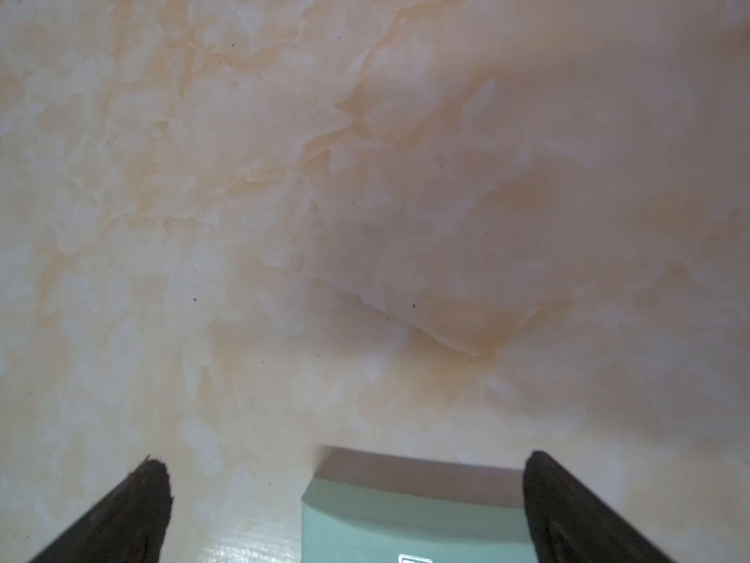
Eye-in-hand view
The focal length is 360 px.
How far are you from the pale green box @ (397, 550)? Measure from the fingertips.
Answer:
4.5 cm
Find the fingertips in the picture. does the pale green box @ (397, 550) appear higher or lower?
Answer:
lower
